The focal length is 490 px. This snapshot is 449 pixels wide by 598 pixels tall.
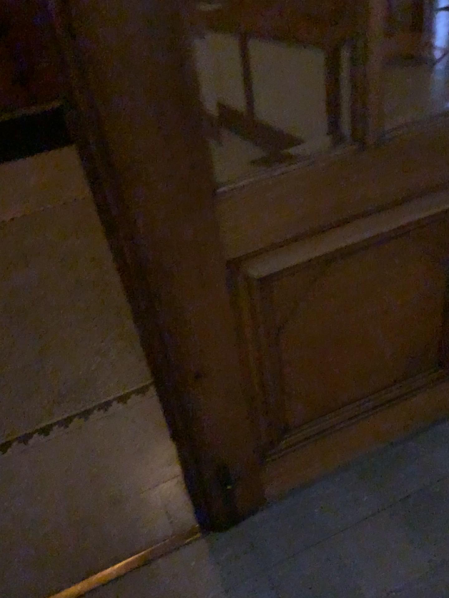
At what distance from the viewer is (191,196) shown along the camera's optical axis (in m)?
0.93

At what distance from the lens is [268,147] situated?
4.05m

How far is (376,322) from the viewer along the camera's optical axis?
133 cm

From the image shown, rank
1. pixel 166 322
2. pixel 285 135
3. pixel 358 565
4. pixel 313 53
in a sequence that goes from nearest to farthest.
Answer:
pixel 166 322 < pixel 358 565 < pixel 313 53 < pixel 285 135

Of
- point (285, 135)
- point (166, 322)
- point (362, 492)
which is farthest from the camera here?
point (285, 135)

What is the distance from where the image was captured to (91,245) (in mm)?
3232

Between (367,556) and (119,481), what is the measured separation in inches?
32.7

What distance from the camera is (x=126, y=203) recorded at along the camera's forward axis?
2.90ft

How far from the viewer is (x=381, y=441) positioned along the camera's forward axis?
5.36ft

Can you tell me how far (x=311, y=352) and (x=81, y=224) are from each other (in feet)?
8.68

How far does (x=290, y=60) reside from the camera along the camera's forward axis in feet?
11.1

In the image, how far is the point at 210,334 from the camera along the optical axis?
3.64ft

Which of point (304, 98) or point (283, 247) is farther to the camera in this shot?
point (304, 98)

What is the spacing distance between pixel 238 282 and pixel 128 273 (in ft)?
0.81

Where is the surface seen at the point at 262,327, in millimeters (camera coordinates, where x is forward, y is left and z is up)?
(1167, -91, -81)

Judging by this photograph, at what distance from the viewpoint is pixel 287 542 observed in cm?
144

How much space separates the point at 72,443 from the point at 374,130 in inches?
59.9

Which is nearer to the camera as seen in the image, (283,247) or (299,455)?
(283,247)

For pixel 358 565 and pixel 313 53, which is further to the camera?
pixel 313 53

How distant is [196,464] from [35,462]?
804 millimetres

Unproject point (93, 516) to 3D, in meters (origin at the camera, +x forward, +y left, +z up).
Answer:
(1.61, 0.42, -0.73)

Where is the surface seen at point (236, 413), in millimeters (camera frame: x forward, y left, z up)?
(1278, -33, -313)

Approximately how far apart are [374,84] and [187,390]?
2.60ft
